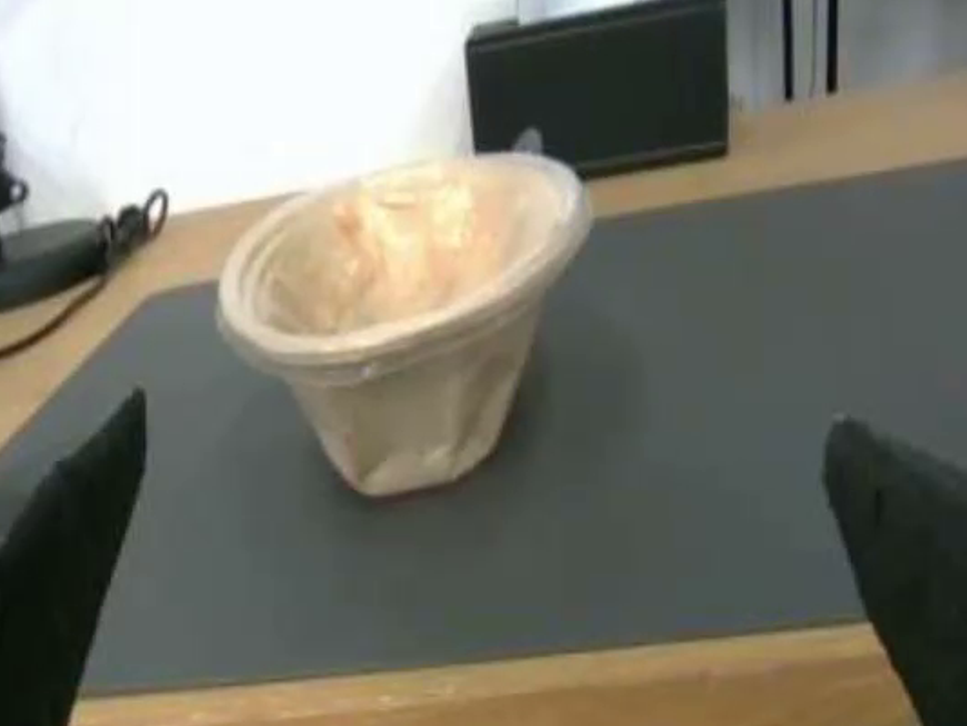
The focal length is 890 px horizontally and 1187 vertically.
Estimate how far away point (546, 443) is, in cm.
37.1
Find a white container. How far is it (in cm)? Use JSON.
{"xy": [389, 289], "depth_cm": 43.6}
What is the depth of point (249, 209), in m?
0.83
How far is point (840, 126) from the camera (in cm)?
68.9
